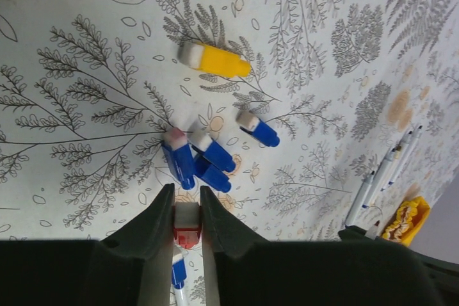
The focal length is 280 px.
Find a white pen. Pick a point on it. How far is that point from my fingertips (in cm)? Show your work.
Where the fingertips would meet: pixel (189, 191), depth ≈ 14.9 cm
White pen: pixel (386, 161), depth ≈ 34.8 cm
Ahead = object depth − fingertip depth = 34.8 − 14.9 = 19.9 cm
Right of the fingertips ≈ 24.9 cm
Down from the fingertips ≈ -1.2 cm
Straight-line distance = √(ahead² + right² + down²) = √(19.9² + 24.9² + (-1.2)²) = 31.9 cm
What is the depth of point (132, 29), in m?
0.123
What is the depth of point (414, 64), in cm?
28.2
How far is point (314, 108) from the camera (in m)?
0.222
